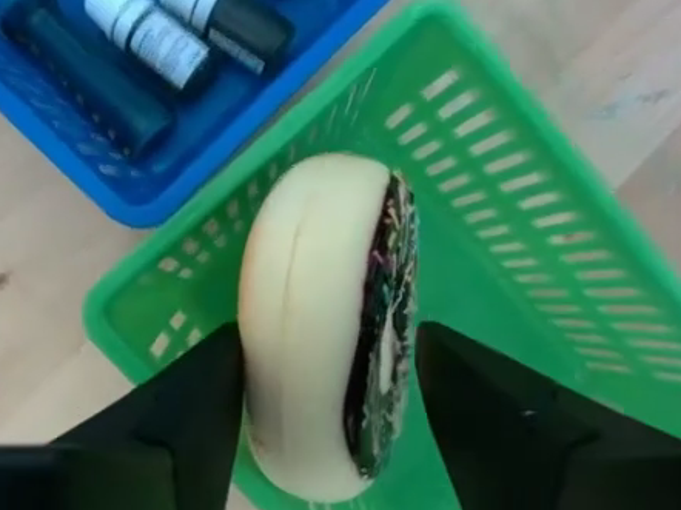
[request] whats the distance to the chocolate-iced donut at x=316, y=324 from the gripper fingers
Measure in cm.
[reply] 2.3 cm
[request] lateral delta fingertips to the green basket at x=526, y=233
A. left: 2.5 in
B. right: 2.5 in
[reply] B
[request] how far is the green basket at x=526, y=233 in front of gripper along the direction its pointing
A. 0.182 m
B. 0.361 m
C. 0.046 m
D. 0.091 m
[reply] C
